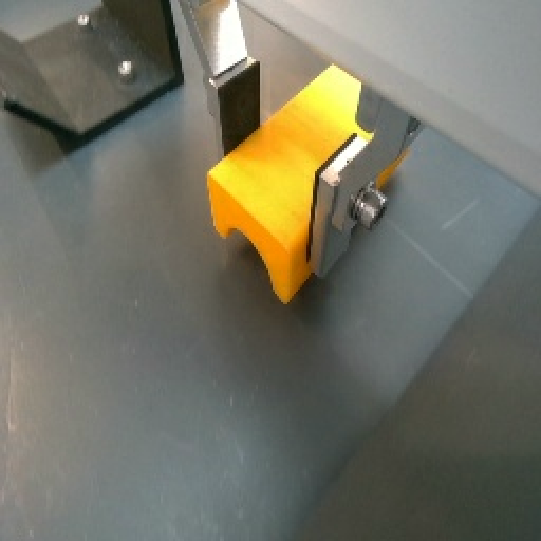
> How much farther from the viewer is the point at x=49, y=370 than the point at x=501, y=512? (Unit: cm)
6.6
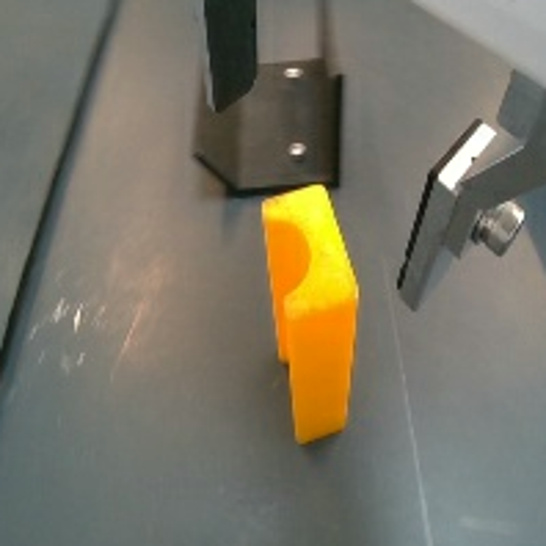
> How much farther from the viewer is the point at x=263, y=362 than the point at x=489, y=34? (Unit: cm)
20.0
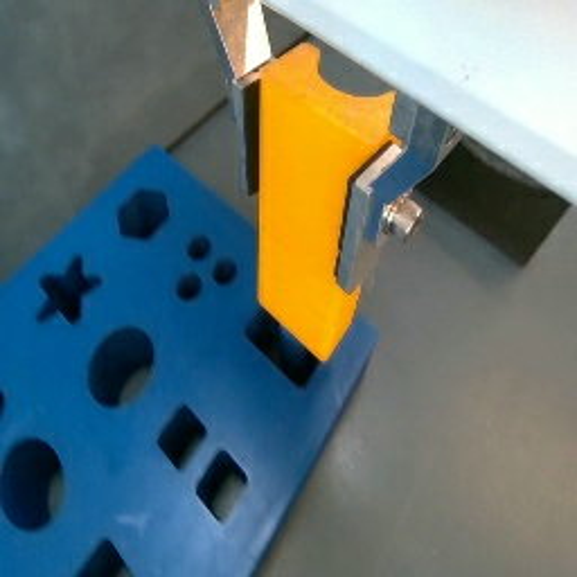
> How much farther from the viewer is the point at x=16, y=156 than the point at x=539, y=131? (Unit: cm)
24.0
